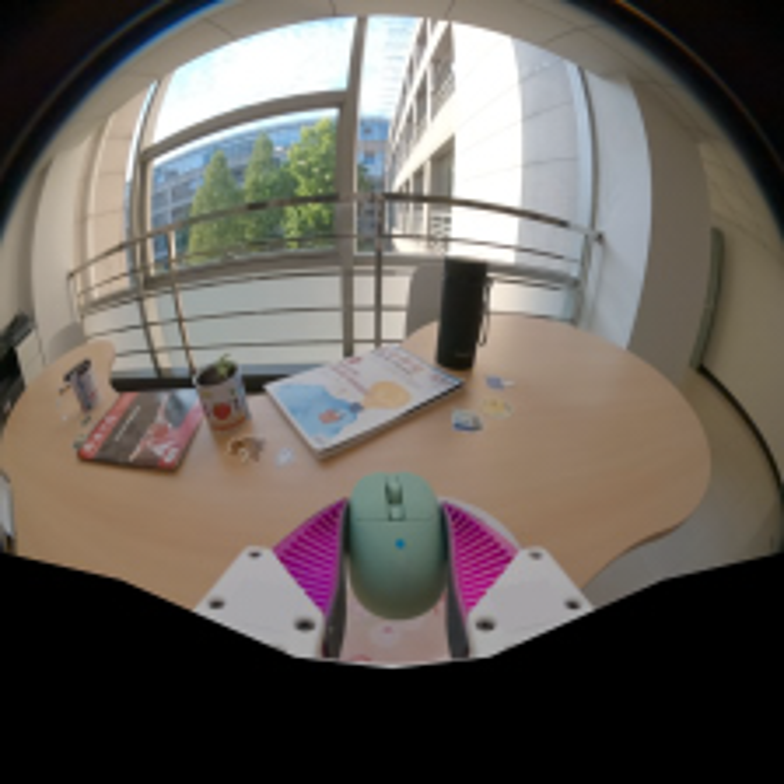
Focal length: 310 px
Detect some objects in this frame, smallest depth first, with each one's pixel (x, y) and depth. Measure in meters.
- small sticker: [285, 456]; 0.372 m
- small sticker: [246, 449]; 0.377 m
- white mug: [225, 404]; 0.380 m
- small sticker: [463, 421]; 0.444 m
- white book: [330, 407]; 0.445 m
- small sticker: [498, 407]; 0.476 m
- black cylindrical speaker: [463, 295]; 0.516 m
- gray chair: [428, 281]; 1.182 m

